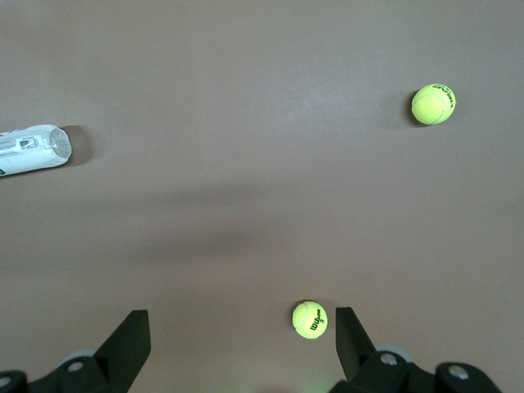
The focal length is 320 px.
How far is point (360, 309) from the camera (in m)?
0.648
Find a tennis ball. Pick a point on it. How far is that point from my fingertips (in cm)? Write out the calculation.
Where the fingertips would meet: pixel (243, 313), depth ≈ 16.4 cm
Tennis ball: pixel (434, 102), depth ≈ 51.8 cm
Forward = object depth - fingertip depth = 51.8 - 16.4 = 35.4 cm
Right of the fingertips ≈ 29.2 cm
Down from the fingertips ≈ -21.7 cm
Straight-line distance = √(forward² + right² + down²) = √(35.4² + 29.2² + (-21.7)²) = 50.8 cm
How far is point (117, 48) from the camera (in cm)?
57.1
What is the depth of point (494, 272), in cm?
62.6
